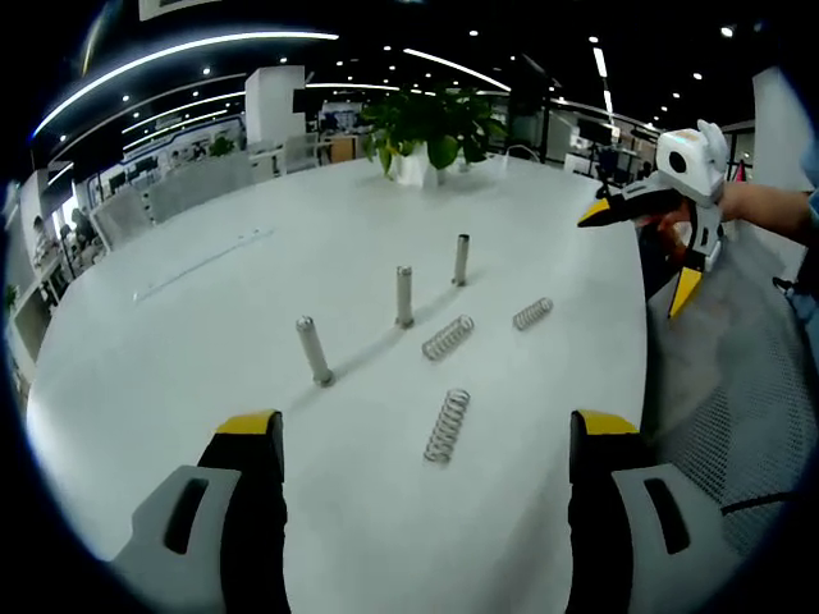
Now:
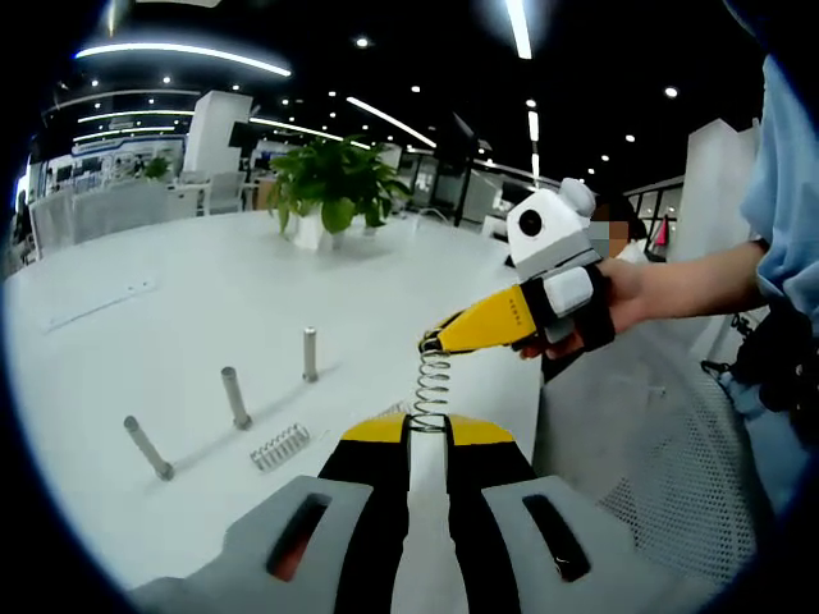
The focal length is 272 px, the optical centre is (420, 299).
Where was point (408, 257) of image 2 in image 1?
[509, 190]
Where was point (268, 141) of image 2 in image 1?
[328, 103]
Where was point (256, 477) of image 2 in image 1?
[427, 367]
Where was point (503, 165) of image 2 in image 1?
[575, 102]
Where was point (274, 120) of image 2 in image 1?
[332, 82]
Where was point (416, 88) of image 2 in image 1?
[474, 32]
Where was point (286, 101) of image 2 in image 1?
[340, 63]
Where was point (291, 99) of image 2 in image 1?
[345, 59]
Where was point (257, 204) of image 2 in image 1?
[332, 159]
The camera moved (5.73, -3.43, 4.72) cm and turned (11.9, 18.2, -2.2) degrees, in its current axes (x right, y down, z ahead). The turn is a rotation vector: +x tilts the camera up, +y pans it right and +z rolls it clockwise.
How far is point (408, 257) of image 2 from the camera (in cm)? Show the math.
In image 1: (509, 190)
Lens distortion: too large to triangulate
Depth by eye ≈ 76.1 cm
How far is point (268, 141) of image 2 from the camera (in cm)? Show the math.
In image 1: (328, 103)
Lens distortion: too large to triangulate
Depth by eye ≈ 425.2 cm
